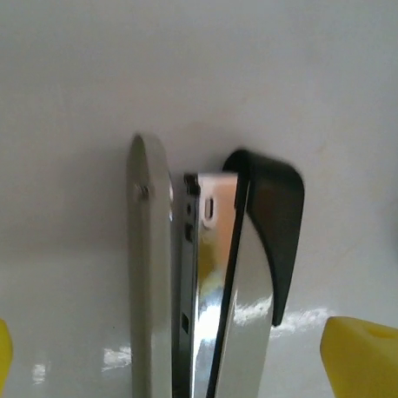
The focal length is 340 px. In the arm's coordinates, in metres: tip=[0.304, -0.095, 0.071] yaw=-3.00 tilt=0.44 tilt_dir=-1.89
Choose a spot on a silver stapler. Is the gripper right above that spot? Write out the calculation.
Silver stapler: pixel (181, 287)
Going straight down, the gripper lands at: (155, 315)
Error right in the picture ≈ 0.014 m
Error up in the picture ≈ 0.002 m
Picture right, in the arm's axes = (cos(yaw), sin(yaw)) = (cos(-3.00), sin(-3.00)) = (-0.990, -0.141)
Picture up, in the arm's axes = (-sin(yaw), cos(yaw)) = (0.141, -0.990)
Move = error right * picture right + error up * picture up = 0.014 * (-0.990, -0.141) + 0.002 * (0.141, -0.990) = (-0.014, -0.004) m
Target = tip + move = (0.304, -0.095) + (-0.014, -0.004) = (0.290, -0.099) m
Distance to move = sqrt((-0.014)^2 + (-0.004)^2) = 0.015 m
Lined up (within 0.02 m)? 0.015 < 0.02, so yes
